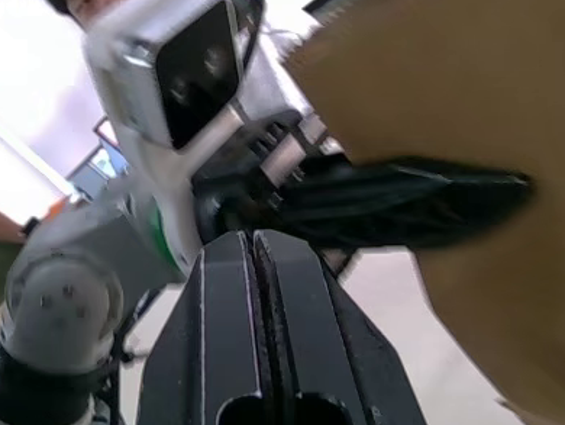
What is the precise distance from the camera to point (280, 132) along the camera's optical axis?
0.617 feet

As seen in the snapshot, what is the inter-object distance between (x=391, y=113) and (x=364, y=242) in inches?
1.50

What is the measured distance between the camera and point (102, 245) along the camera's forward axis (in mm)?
241

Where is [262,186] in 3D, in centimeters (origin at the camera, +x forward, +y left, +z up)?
(17.8, 0.6, 0.8)

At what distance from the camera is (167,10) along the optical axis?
16.3 centimetres

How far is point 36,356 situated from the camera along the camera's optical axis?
253 millimetres

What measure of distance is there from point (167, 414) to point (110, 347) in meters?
0.230

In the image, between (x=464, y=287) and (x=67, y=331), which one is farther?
(x=67, y=331)

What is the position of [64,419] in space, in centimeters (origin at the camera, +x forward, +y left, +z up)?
(27.1, 10.7, -10.3)

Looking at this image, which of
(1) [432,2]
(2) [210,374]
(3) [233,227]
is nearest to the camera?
(2) [210,374]

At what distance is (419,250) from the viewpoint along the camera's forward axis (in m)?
0.161

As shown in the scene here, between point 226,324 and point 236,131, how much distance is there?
0.440ft

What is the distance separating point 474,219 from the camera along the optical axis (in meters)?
0.142

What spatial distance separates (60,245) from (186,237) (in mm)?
78

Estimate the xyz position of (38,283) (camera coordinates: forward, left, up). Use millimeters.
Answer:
(239, 107, -31)

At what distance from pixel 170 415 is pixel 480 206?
0.101 meters

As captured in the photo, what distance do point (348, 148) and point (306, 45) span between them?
0.031m

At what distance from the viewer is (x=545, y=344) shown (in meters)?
0.157

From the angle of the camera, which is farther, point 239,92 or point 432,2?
point 239,92

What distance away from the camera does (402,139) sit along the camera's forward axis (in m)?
0.151

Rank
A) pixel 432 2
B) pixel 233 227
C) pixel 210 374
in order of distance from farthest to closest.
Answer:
1. pixel 233 227
2. pixel 432 2
3. pixel 210 374

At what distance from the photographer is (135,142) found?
0.591ft

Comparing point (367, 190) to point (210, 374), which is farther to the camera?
point (367, 190)
